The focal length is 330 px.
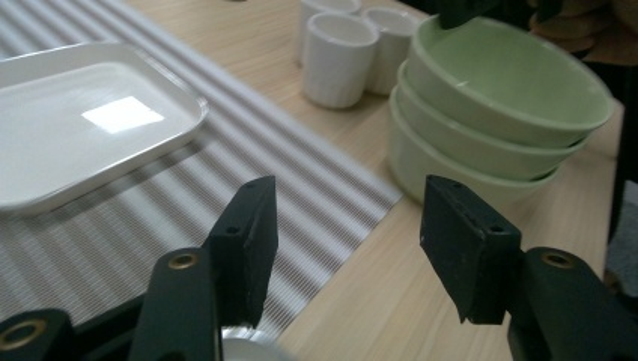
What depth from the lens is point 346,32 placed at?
312mm

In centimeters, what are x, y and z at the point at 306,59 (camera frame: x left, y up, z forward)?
(1.2, 11.0, 29.6)

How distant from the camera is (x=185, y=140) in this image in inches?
9.88

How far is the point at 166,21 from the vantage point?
0.38m

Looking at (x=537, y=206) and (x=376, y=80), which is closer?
(x=537, y=206)

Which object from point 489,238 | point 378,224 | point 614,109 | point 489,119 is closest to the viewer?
point 489,238

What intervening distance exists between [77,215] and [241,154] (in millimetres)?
113

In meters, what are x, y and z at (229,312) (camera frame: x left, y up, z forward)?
(0.020, -0.030, 0.074)

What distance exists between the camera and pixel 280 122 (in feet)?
0.95

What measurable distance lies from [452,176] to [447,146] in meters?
0.02

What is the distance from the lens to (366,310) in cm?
19.0

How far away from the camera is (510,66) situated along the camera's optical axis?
0.808 feet

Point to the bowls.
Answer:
[498, 106]

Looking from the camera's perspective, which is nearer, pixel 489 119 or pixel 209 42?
pixel 489 119

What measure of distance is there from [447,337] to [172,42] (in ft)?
1.22

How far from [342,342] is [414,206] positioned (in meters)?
0.12

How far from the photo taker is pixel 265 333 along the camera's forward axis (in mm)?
171

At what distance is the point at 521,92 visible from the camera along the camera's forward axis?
24.9cm
